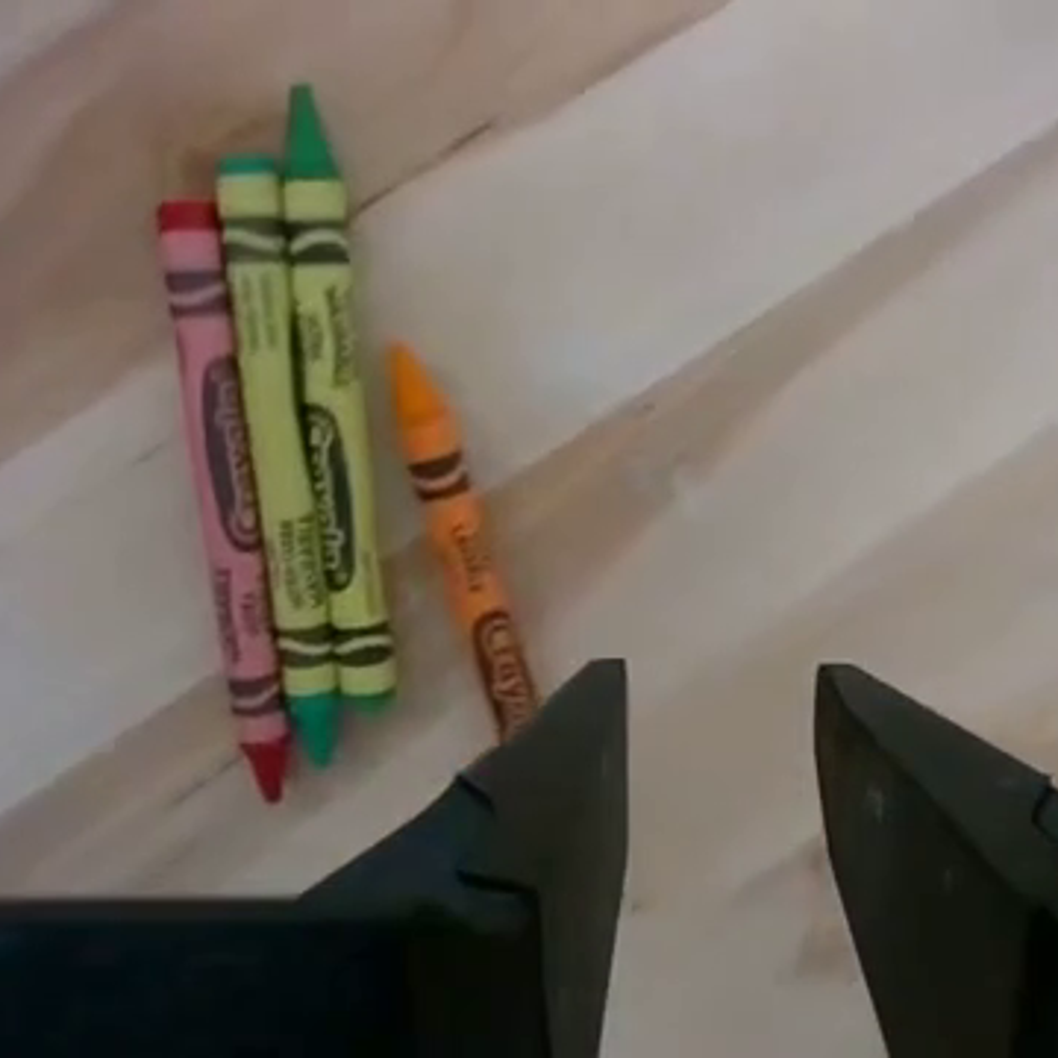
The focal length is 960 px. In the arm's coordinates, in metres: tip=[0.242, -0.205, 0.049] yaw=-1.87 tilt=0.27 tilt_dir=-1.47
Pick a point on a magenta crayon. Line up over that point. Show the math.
Magenta crayon: at (183, 218)
Spot straight below the gripper: (622, 576)
Gap right in the image ≈ -0.062 m
Gap up in the image ≈ 0.056 m
Image right, in the arm's axes = (cos(yaw), sin(yaw)) = (cos(-1.87), sin(-1.87)) = (-0.295, -0.956)
Image up, in the arm's axes = (-sin(yaw), cos(yaw)) = (0.956, -0.295)
Move = gap right · image right + gap up · image up = -0.062 · (-0.295, -0.956) + 0.056 · (0.956, -0.295) = (0.072, 0.043) m
New position = tip + move = (0.242, -0.205) + (0.072, 0.043) = (0.314, -0.162) m
Length of the move = √(0.072² + 0.043²) = 0.084 m
Lined up before moving (within 0.02 m)? 0.084 ≥ 0.02, so no
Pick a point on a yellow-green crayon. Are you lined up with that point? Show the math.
Yellow-green crayon: at (251, 174)
Spot straight below the gripper: (622, 576)
Gap right in the image ≈ -0.053 m
Gap up in the image ≈ 0.062 m
Image right, in the arm's axes = (cos(yaw), sin(yaw)) = (cos(-1.87), sin(-1.87)) = (-0.295, -0.956)
Image up, in the arm's axes = (-sin(yaw), cos(yaw)) = (0.956, -0.295)
Move = gap right · image right + gap up · image up = -0.053 · (-0.295, -0.956) + 0.062 · (0.956, -0.295) = (0.075, 0.032) m
New position = tip + move = (0.242, -0.205) + (0.075, 0.032) = (0.317, -0.173) m
Length of the move = √(0.075² + 0.032²) = 0.082 m
Lined up (within 0.02 m)? 0.082 ≥ 0.02, so no
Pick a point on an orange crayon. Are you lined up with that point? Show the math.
Orange crayon: at (427, 424)
Spot straight below the gripper: (622, 576)
Gap right in the image ≈ -0.030 m
Gap up in the image ≈ 0.027 m
Image right, in the arm's axes = (cos(yaw), sin(yaw)) = (cos(-1.87), sin(-1.87)) = (-0.295, -0.956)
Image up, in the arm's axes = (-sin(yaw), cos(yaw)) = (0.956, -0.295)
Move = gap right · image right + gap up · image up = -0.030 · (-0.295, -0.956) + 0.027 · (0.956, -0.295) = (0.035, 0.021) m
New position = tip + move = (0.242, -0.205) + (0.035, 0.021) = (0.277, -0.184) m
Length of the move = √(0.035² + 0.021²) = 0.041 m
Lined up (within 0.02 m)? 0.041 ≥ 0.02, so no
